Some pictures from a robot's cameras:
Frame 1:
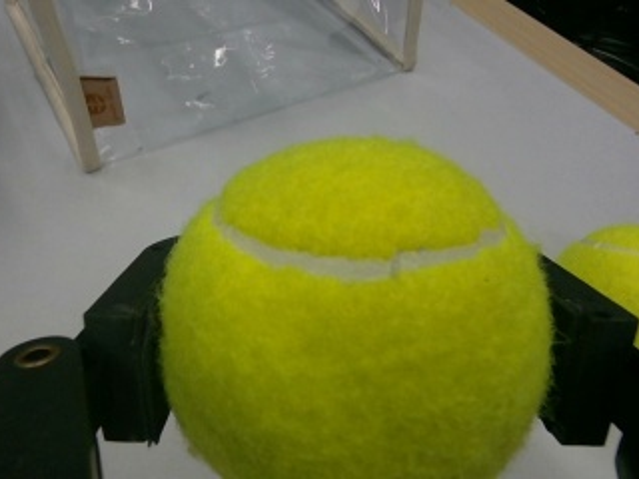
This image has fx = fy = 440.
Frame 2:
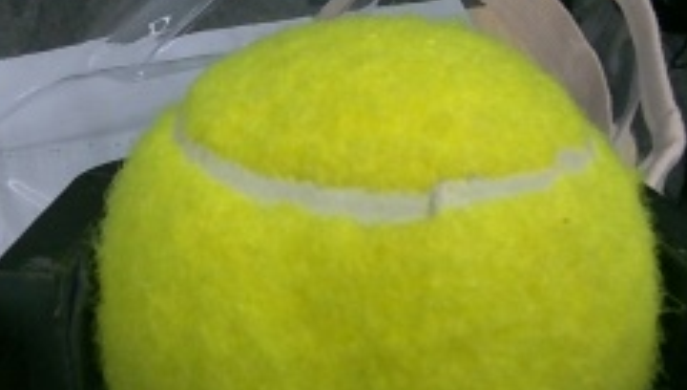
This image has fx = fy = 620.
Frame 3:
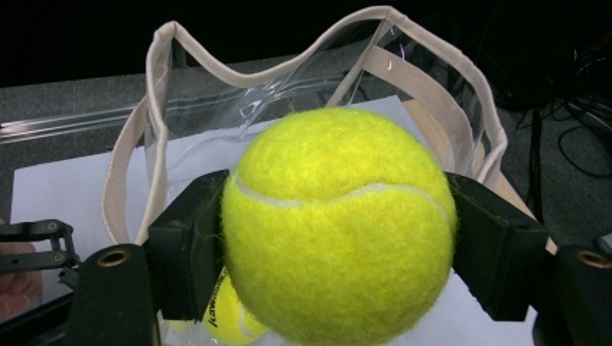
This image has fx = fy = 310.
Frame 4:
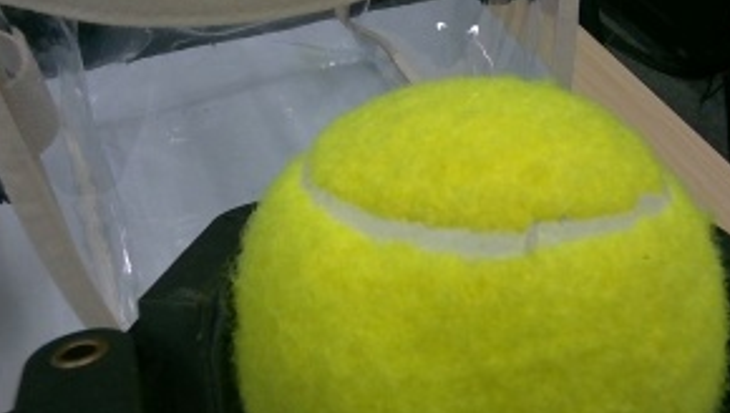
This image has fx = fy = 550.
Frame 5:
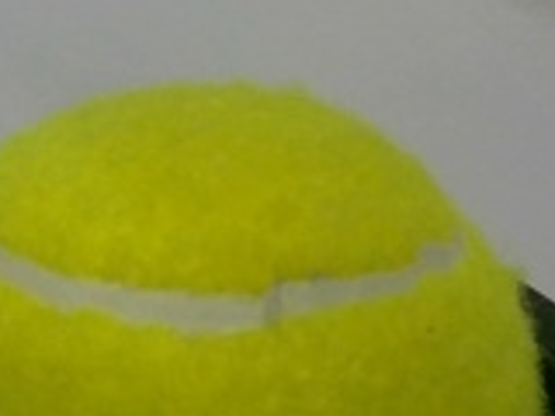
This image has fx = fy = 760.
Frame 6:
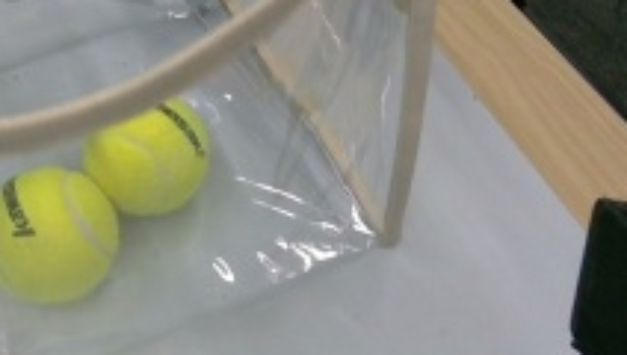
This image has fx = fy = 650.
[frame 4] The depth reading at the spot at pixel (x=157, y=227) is 34.4 cm.
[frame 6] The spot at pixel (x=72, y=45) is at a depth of 40.8 cm.
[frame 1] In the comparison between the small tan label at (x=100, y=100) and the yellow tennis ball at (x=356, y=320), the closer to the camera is the yellow tennis ball.
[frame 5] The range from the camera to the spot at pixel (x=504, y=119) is 18.4 cm.
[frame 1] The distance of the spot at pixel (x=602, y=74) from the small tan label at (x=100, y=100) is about 41.8 cm.
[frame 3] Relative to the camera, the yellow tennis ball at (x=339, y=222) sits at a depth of 6.5 cm.
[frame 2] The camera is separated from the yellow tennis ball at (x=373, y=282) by 5.5 cm.
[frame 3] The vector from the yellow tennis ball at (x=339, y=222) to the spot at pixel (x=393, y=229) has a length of 1.2 cm.
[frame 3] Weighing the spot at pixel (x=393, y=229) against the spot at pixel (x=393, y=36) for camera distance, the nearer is the spot at pixel (x=393, y=229).
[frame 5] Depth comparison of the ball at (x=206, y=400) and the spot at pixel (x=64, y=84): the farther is the spot at pixel (x=64, y=84).
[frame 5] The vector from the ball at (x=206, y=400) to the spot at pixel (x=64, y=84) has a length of 12.8 cm.
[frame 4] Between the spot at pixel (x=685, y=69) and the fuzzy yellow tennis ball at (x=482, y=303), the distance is 168.4 cm.
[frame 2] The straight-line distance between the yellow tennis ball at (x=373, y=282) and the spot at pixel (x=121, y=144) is 33.4 cm.
